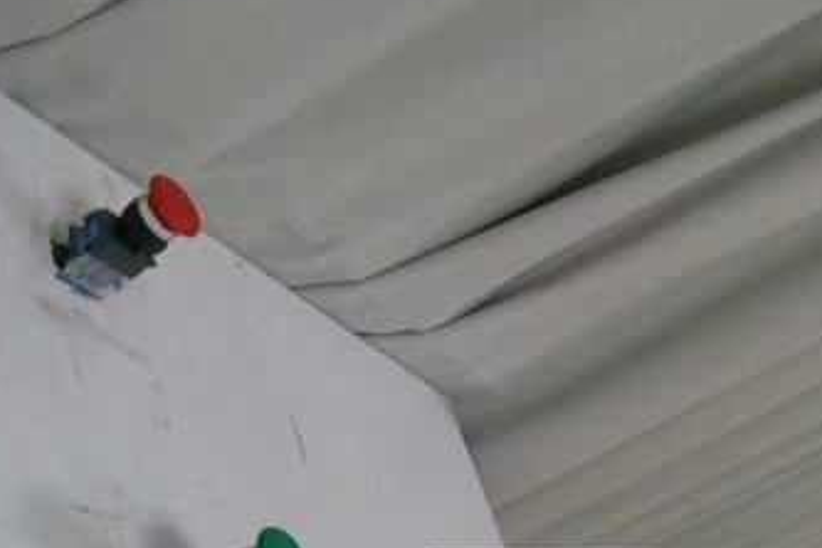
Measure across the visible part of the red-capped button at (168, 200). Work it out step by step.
Physical size ≈ 3.6 cm
Edges: (152, 178), (193, 233)
Apparent size = √((193 - 152)² + (233 - 178)²) = 69 px
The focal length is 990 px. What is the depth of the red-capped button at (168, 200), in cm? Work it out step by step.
Depth = focal length · physical size / apparent size = 990 · 3.6 / 69 = 51.7 cm
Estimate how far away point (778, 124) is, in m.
0.761
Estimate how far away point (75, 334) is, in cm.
52.0
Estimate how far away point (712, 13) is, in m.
0.657
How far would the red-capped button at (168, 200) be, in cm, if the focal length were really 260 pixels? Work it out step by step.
Depth = focal length · physical size / apparent size = 260 · 3.6 / 69 = 13.6 cm
